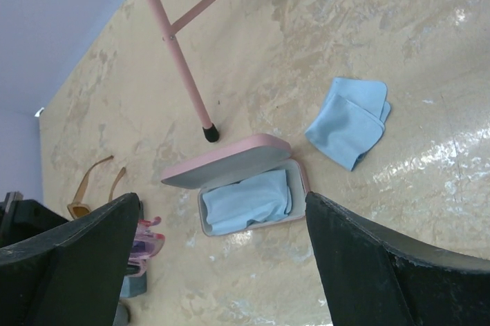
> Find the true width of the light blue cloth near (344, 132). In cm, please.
6.6 cm
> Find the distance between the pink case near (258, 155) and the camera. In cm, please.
Estimated at 32.4 cm.
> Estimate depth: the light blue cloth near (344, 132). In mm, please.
I'd estimate 315 mm.
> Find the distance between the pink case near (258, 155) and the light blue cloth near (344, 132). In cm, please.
Somewhere around 9.3 cm.
